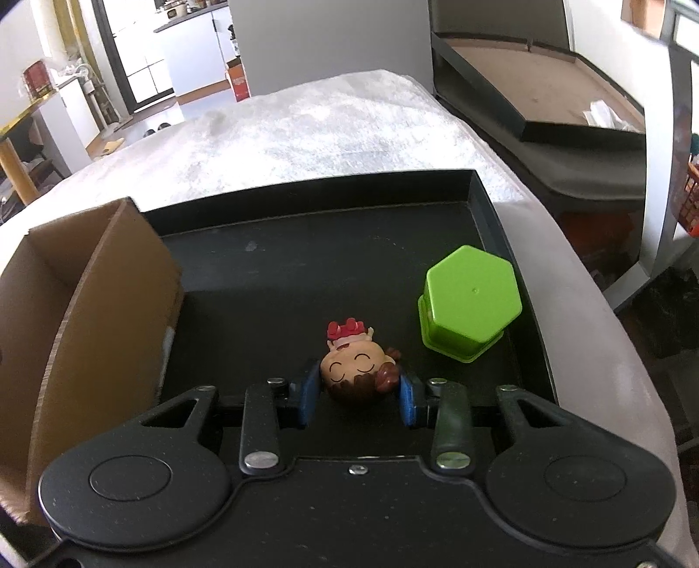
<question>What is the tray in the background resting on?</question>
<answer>It is resting on the seat of a dark chair.</answer>
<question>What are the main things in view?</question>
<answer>Small doll figure, green hexagonal object, trays, cardboard box, gripper, chair</answer>
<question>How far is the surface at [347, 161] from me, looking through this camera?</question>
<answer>About 0.32 meters</answer>
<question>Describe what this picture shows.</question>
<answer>A black gripper is positioned at a small toy figure with brown hair in a black tray, with a green hexagonal object and an open cardboard box nearby.</answer>
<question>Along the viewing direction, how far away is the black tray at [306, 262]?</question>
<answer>About 0.23 meters</answer>
